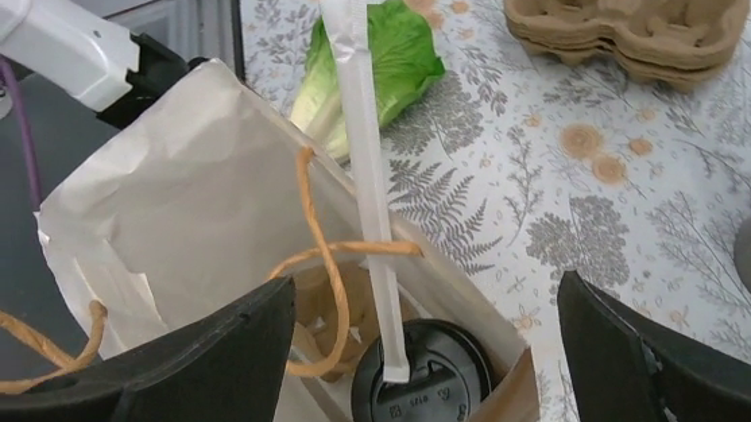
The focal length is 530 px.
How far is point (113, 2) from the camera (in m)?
0.73
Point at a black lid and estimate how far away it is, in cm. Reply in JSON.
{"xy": [402, 419], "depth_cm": 30.6}
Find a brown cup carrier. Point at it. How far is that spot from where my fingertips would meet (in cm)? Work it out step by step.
Where the fingertips would meet: at (427, 288), depth ~ 14.9 cm
Brown cup carrier: at (669, 22), depth ~ 51.3 cm
Ahead = object depth - fingertip depth = 51.3 - 14.9 = 36.4 cm
Right of the fingertips ~ 23.3 cm
Down from the fingertips ~ -21.3 cm
Straight-line distance = sqrt(ahead**2 + right**2 + down**2) = sqrt(36.4**2 + 23.3**2 + (-21.3)**2) = 48.2 cm
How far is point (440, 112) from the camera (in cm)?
56.2
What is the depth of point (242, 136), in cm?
30.0
